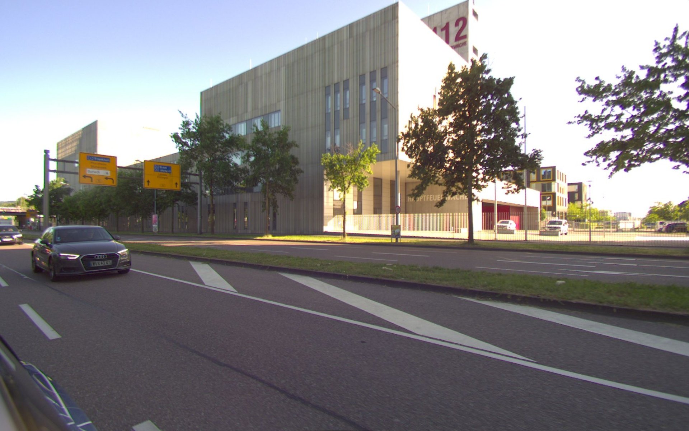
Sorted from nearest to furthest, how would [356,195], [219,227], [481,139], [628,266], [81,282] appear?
[81,282] → [628,266] → [481,139] → [356,195] → [219,227]

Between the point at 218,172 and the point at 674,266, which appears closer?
the point at 674,266

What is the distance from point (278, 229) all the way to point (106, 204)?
36.7 metres

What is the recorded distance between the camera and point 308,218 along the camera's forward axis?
134ft

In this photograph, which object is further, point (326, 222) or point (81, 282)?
point (326, 222)

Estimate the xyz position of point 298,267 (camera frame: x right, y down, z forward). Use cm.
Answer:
(-110, 140, 979)

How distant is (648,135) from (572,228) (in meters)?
8.08

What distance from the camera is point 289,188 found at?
37.4m

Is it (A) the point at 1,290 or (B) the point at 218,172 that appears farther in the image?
(B) the point at 218,172

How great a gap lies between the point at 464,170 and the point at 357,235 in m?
15.9

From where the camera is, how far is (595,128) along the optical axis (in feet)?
54.9

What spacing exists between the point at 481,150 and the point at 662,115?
938cm

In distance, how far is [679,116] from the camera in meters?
16.4

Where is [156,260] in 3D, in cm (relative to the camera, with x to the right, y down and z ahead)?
(-687, 170, 1347)

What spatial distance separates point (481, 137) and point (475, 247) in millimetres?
7655

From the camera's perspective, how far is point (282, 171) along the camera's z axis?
116 feet

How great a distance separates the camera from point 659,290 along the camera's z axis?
582 cm

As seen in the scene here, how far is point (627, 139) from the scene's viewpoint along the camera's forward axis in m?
17.6

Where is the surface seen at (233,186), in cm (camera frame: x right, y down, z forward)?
(-1275, -321, 4304)

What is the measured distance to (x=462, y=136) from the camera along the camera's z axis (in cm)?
2274

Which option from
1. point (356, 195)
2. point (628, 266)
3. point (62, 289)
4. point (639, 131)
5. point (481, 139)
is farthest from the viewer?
point (356, 195)

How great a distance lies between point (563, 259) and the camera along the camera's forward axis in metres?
13.9

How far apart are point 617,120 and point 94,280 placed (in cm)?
2120
